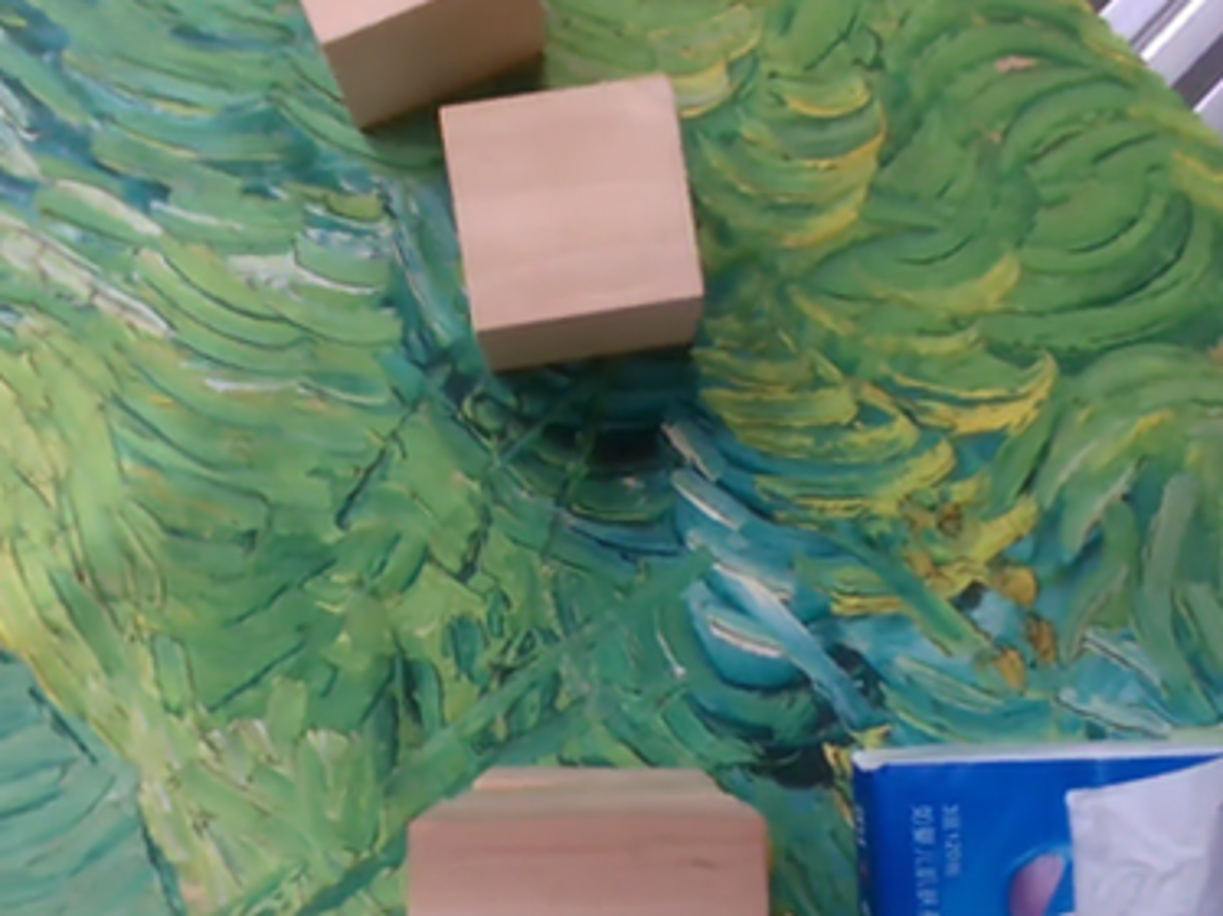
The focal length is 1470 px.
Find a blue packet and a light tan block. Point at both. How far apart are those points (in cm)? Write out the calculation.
Blue packet: at (963, 809), depth ~ 37.7 cm
Light tan block: at (570, 171), depth ~ 37.9 cm
Difference across the image ~ 19.1 cm
Depth difference = 37.9 - 37.7 = 0.2 cm
Total distance = sqrt(difference across the image**2 + depth difference**2) = sqrt(19.1**2 + 0.2**2) = 19.1 cm
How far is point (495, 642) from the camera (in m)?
0.42
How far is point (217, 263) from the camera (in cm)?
43.2
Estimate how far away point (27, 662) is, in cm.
42.2
